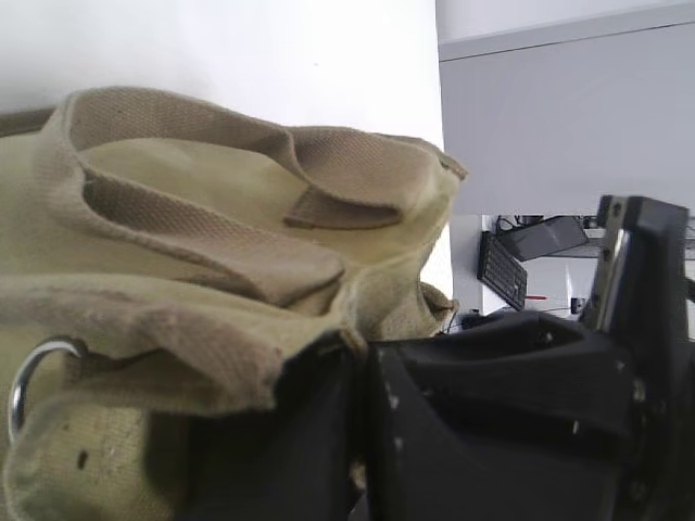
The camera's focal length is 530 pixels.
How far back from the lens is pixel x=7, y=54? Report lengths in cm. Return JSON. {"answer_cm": 25.4}
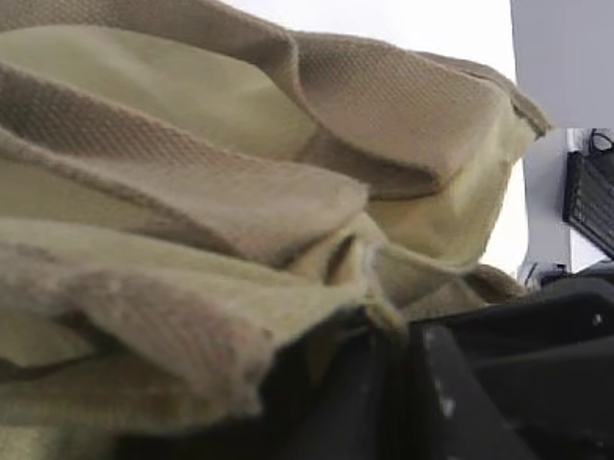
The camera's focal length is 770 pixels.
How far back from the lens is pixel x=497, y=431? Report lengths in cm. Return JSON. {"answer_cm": 8.7}
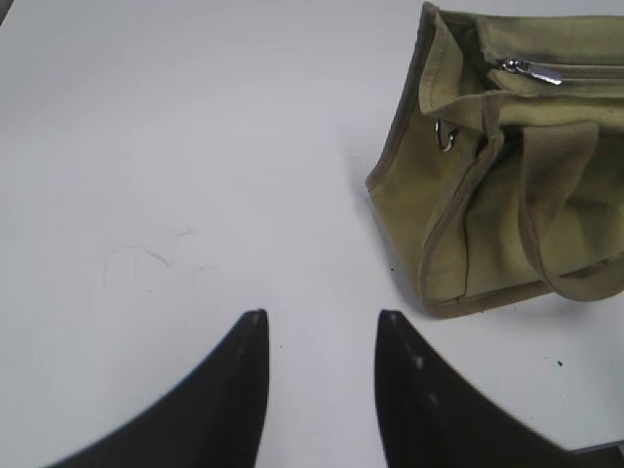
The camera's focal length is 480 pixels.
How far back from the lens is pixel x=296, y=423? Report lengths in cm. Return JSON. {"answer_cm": 33.8}
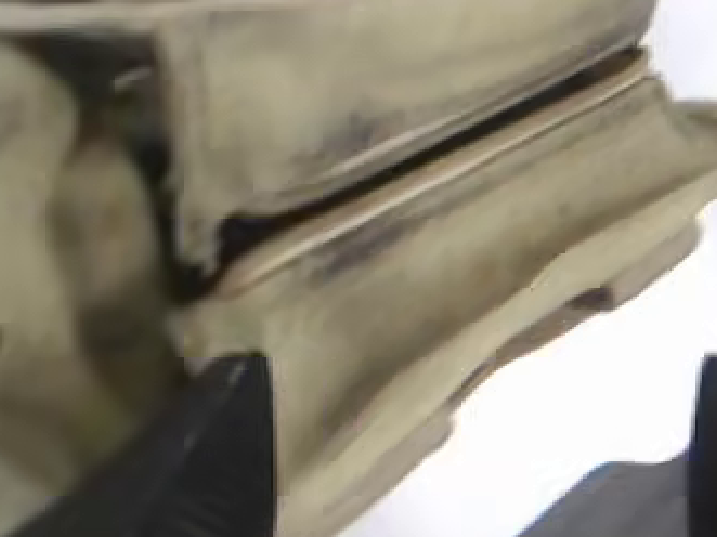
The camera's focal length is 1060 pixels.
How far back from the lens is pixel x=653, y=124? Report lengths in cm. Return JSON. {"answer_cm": 28.3}
